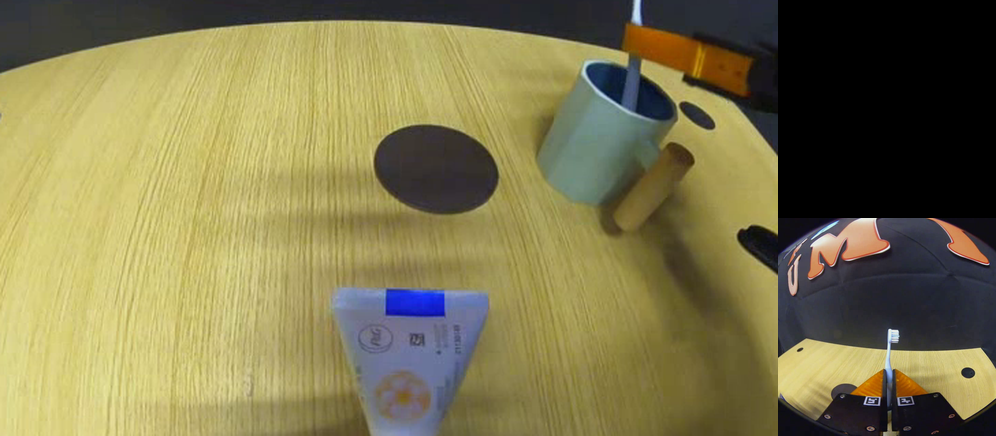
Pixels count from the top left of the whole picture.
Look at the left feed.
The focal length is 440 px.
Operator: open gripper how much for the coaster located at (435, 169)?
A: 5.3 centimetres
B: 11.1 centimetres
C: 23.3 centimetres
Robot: B
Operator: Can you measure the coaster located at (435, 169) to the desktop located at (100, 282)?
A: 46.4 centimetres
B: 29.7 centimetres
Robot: B
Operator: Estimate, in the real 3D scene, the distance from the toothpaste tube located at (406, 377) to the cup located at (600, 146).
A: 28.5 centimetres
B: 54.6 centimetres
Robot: A
